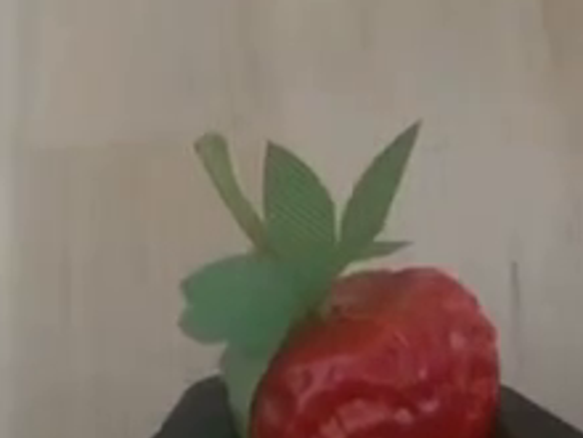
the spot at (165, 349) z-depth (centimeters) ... 14.0
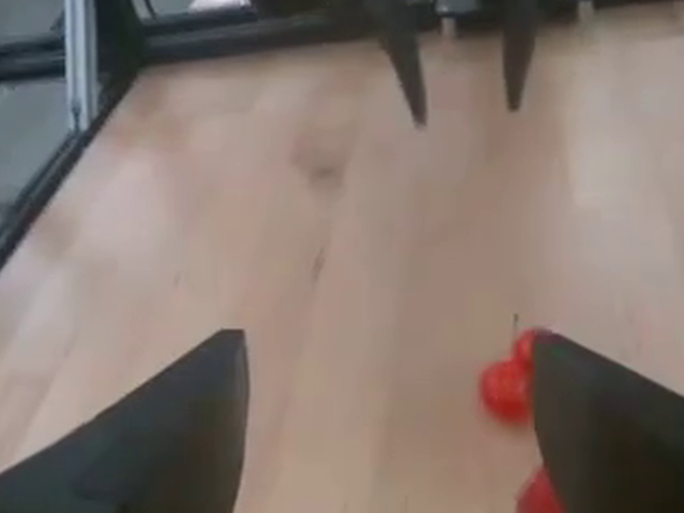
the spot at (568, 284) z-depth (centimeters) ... 36.9
